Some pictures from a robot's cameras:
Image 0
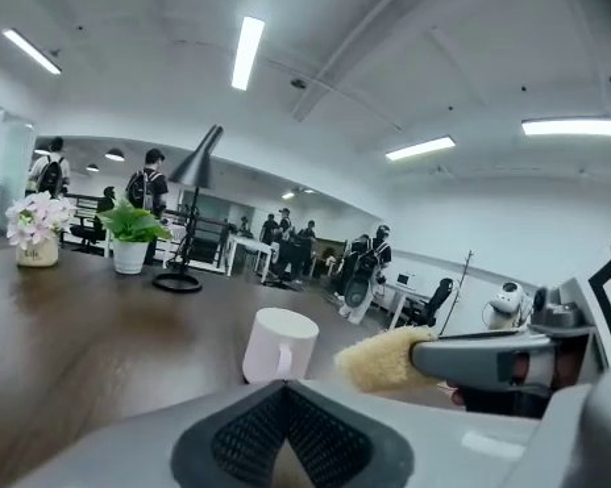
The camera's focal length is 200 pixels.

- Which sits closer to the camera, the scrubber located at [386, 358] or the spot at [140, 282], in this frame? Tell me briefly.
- The scrubber located at [386, 358], by the look of it.
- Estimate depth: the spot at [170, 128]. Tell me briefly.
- 3.04 meters.
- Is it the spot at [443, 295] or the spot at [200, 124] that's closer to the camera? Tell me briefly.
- Should be the spot at [443, 295].
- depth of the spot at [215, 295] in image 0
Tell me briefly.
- Maybe 0.50 meters.
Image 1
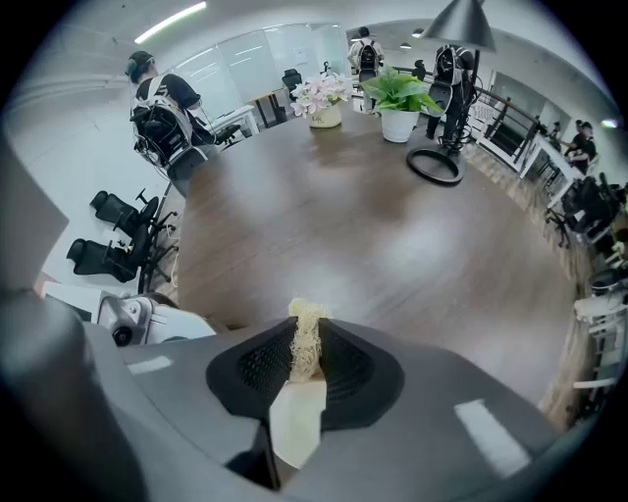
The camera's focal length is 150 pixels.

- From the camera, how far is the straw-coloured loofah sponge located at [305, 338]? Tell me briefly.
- Approximately 0.10 meters.
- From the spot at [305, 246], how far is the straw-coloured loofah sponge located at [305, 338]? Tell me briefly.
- About 0.15 meters.
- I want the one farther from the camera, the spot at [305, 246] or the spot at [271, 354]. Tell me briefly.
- the spot at [305, 246]
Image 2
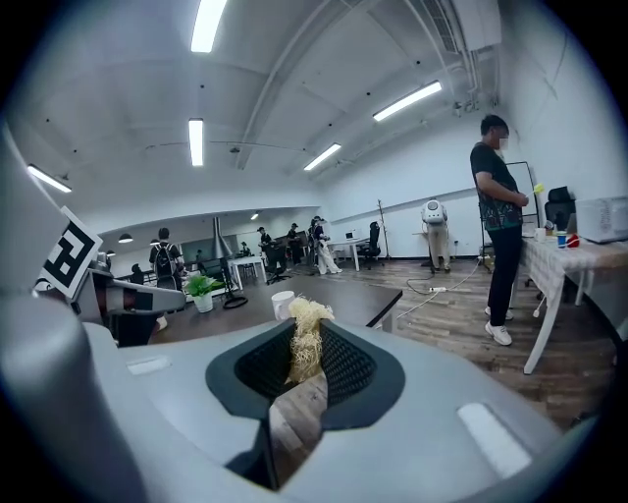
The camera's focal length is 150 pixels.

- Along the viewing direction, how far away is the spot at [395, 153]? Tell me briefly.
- It's 2.94 meters away.
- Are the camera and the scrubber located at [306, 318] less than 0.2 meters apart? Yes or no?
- Yes.
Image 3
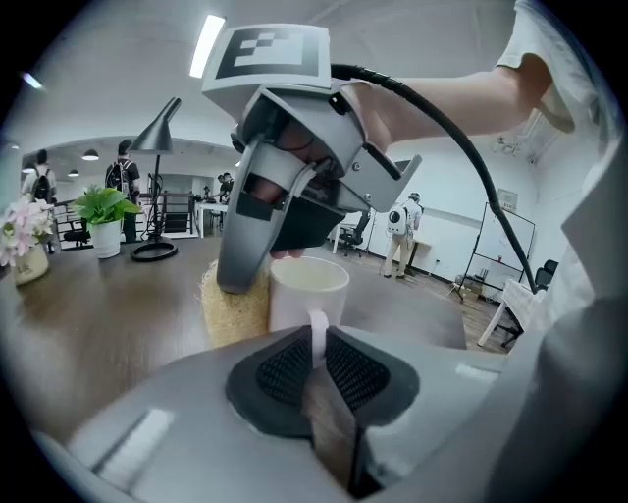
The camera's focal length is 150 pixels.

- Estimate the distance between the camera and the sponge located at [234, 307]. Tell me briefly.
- I'd say 0.12 meters.
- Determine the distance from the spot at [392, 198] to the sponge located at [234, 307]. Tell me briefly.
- About 0.17 meters.
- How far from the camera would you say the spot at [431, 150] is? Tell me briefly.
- Around 2.31 meters.
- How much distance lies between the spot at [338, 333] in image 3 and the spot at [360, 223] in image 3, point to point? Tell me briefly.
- It comes to 3.33 meters.
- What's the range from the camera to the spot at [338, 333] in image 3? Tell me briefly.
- 0.08 meters or so.
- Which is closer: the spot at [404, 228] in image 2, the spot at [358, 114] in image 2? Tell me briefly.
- The spot at [358, 114] in image 2, I think.
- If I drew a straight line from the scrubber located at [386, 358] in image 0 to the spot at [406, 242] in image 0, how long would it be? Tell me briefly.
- Straight line: 4.45 meters.
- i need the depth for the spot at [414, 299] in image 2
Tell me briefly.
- Approximately 1.65 meters.
